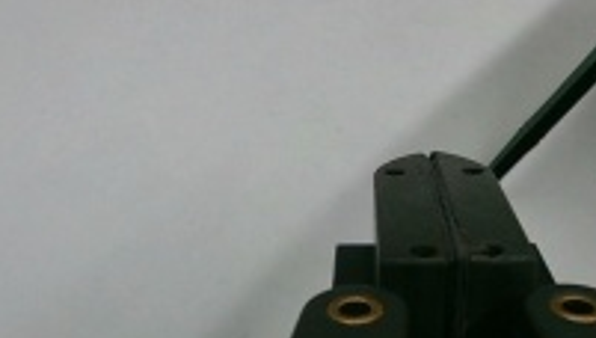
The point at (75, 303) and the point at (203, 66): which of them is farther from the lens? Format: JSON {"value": "point at (203, 66)"}
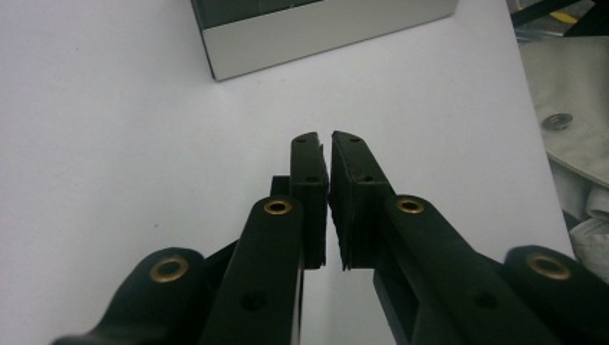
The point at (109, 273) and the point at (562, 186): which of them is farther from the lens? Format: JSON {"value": "point at (562, 186)"}
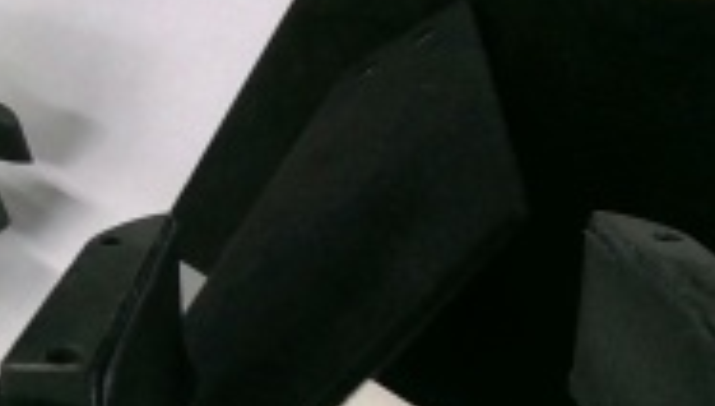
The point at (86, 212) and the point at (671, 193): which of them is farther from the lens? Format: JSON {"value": "point at (86, 212)"}
